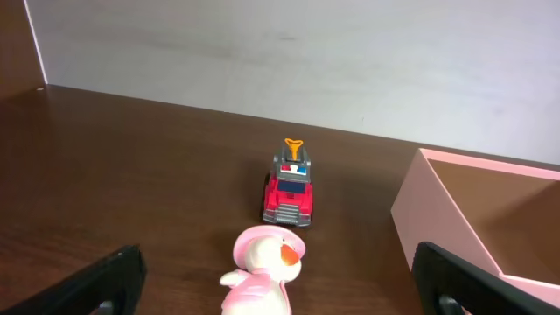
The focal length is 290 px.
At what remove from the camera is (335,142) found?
22.17 inches

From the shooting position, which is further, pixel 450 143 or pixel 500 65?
pixel 450 143

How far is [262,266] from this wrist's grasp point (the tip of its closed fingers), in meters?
0.15

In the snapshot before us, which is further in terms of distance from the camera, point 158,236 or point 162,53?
point 162,53

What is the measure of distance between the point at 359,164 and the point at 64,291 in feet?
1.56

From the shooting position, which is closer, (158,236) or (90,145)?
(158,236)

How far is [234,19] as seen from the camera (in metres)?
0.53

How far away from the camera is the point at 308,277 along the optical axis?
0.28m

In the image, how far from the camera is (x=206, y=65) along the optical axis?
1.893 feet

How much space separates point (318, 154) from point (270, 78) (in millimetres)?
193

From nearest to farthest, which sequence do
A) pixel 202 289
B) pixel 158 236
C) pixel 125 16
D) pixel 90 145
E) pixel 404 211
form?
pixel 202 289, pixel 158 236, pixel 404 211, pixel 90 145, pixel 125 16

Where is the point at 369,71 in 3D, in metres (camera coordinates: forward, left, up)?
(0.557, -0.175, 0.171)

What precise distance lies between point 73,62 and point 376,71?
63.0cm

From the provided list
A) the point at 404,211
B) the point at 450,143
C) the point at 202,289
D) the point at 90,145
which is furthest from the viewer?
the point at 450,143

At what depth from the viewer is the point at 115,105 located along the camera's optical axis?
1.892 feet

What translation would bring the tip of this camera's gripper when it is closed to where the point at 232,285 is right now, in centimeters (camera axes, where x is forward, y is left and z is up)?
(12.9, 3.7, -6.7)

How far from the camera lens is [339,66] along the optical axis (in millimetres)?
557

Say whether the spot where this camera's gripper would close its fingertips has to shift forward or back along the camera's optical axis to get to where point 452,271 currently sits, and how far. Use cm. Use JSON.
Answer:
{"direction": "back", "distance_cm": 2.0}

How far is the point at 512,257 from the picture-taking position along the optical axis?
345mm

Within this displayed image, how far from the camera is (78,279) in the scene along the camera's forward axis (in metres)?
0.07

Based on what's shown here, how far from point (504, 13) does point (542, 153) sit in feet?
1.07

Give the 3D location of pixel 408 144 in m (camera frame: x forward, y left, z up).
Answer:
(0.602, -0.271, 0.028)

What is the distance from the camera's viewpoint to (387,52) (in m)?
0.54

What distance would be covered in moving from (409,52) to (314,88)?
191mm

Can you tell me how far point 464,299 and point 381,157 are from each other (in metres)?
0.48

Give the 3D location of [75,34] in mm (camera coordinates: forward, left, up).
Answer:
(568, 415, 250)

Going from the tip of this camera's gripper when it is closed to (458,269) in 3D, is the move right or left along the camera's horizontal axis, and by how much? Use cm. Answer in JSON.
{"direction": "right", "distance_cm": 4.7}
